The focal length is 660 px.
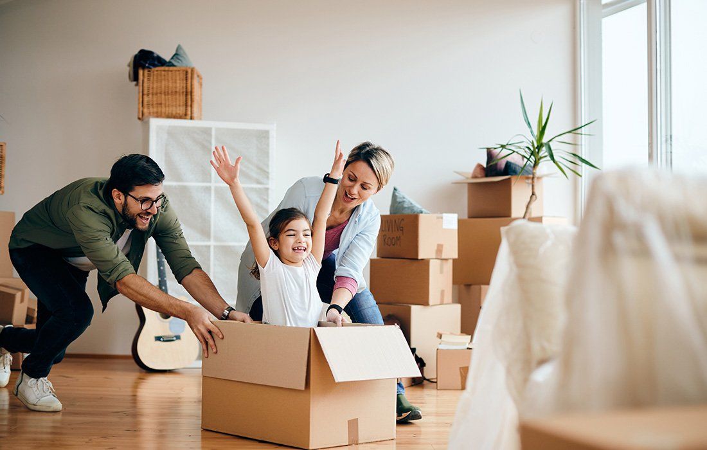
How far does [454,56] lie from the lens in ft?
14.4

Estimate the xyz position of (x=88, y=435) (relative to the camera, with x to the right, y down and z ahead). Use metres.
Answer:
(-0.84, 0.67, 2.10)

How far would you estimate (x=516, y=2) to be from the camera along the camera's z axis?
446 cm

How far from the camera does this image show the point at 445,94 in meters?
4.38

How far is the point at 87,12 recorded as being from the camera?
413 cm

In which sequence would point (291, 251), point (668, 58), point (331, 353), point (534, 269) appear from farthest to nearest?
point (668, 58) > point (291, 251) > point (331, 353) > point (534, 269)

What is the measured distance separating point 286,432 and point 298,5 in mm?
3063

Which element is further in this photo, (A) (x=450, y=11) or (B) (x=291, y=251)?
(A) (x=450, y=11)

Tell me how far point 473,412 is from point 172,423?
1.29 m

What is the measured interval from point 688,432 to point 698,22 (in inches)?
132

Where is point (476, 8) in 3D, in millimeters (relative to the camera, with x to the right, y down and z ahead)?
(824, -1452, 4434)

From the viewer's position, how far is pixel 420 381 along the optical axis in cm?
345

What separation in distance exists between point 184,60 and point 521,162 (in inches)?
81.6

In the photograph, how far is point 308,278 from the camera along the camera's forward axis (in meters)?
2.34

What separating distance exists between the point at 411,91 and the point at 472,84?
0.42 meters

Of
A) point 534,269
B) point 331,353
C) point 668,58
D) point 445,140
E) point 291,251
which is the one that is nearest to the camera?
point 534,269

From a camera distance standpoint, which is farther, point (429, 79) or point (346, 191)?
point (429, 79)

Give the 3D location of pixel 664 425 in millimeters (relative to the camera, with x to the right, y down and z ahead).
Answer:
(312, 201, 665)

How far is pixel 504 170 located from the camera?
390 cm

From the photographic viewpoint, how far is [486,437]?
1.42 metres

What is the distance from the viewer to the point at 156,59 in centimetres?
380

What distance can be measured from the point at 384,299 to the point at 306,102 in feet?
4.60

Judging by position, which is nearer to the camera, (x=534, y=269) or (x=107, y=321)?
(x=534, y=269)
